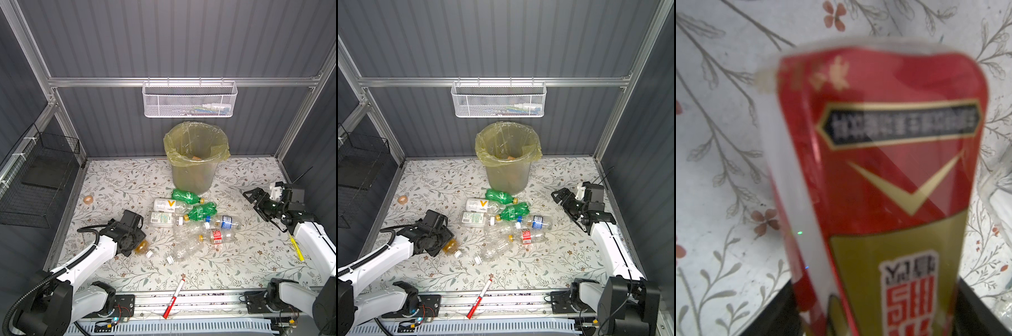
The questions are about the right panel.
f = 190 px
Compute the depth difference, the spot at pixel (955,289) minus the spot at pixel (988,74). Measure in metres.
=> about -0.042 m
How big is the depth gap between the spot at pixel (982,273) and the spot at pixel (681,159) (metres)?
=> about 0.054 m
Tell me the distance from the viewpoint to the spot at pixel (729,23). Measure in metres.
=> about 0.089 m
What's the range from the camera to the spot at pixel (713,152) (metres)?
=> about 0.099 m
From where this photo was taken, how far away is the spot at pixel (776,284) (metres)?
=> about 0.120 m
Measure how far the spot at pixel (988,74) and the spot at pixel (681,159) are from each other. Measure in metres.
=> about 0.176 m
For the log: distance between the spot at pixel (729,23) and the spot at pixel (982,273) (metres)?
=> about 0.235 m
